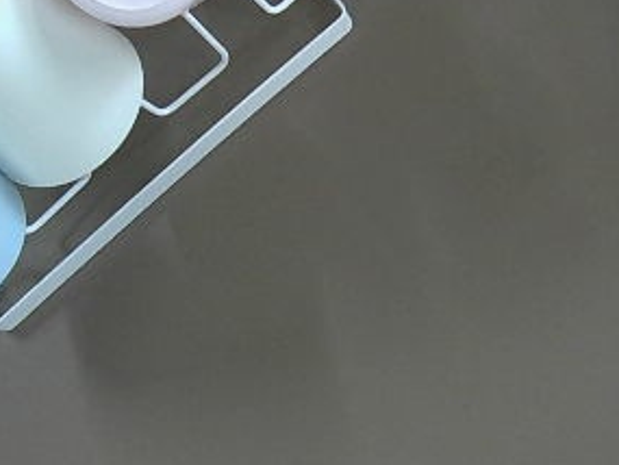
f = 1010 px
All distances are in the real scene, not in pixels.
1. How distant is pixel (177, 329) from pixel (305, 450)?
Roughly 8.4 centimeters
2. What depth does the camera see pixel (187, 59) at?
Roughly 50.0 centimeters
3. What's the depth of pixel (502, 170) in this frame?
Roughly 44.8 centimeters
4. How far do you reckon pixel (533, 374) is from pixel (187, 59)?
Roughly 22.4 centimeters
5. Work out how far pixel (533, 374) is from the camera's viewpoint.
Roughly 42.4 centimeters
